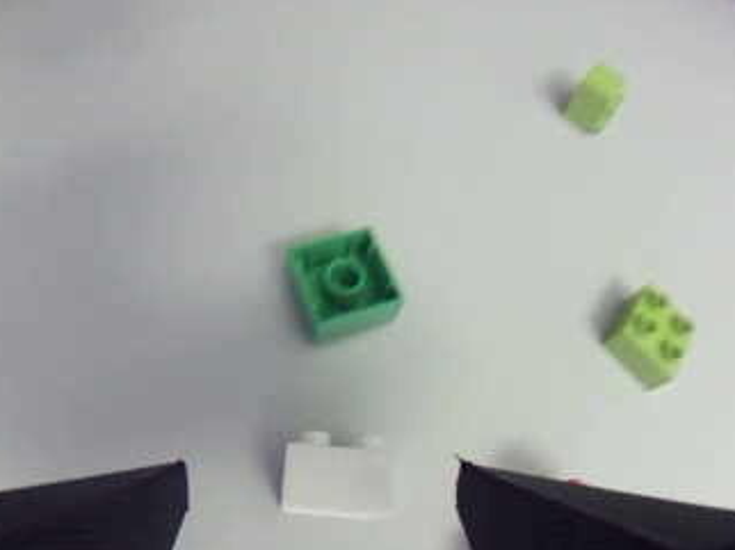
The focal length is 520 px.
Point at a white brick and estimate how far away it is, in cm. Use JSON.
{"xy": [338, 471], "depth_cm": 14.3}
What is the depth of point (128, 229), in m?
0.201
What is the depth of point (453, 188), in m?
0.222
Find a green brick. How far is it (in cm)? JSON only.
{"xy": [348, 281], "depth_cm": 18.3}
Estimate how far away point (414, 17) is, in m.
0.272
